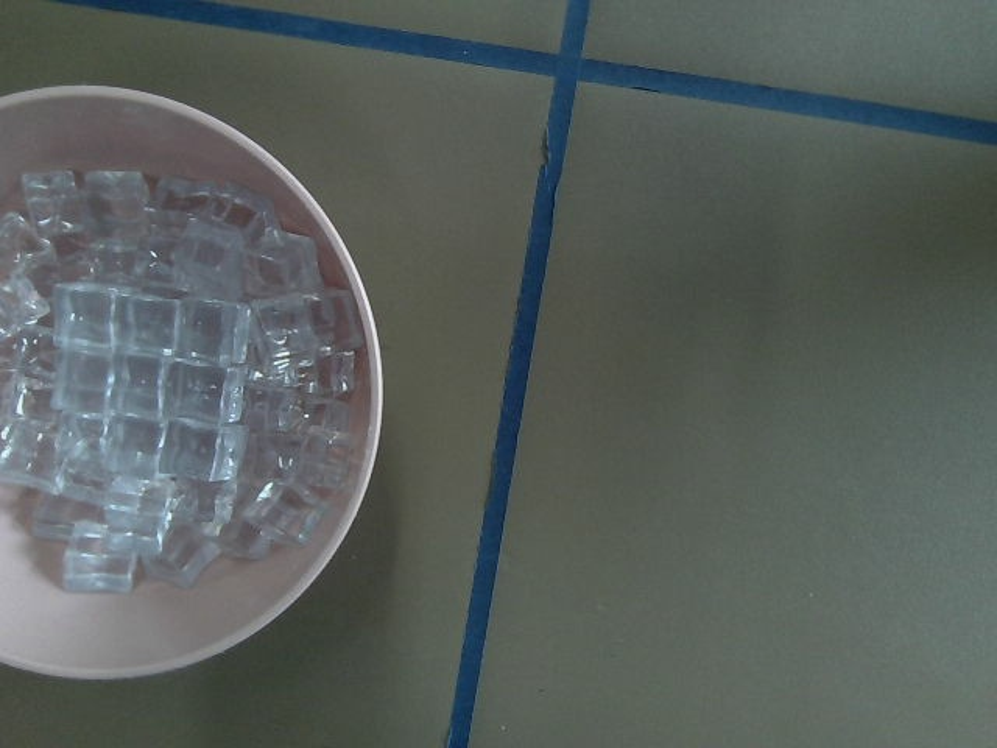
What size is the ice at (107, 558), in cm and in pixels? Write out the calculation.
Actual size: about 2.8 cm
Edges: (64, 555), (136, 560)
Size in the image = sqrt((136 - 64)^2 + (560 - 555)^2) = 72 px
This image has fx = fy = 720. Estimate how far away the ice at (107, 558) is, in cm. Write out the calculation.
Distance = focal length * actual size / size in the image = 720 * 2.8 / 72 = 28.0 cm
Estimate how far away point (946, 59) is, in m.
0.324
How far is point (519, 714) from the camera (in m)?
0.344
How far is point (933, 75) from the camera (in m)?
0.325
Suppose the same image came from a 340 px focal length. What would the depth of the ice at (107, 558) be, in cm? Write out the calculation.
Distance = focal length * actual size / size in the image = 340 * 2.8 / 72 = 13.2 cm
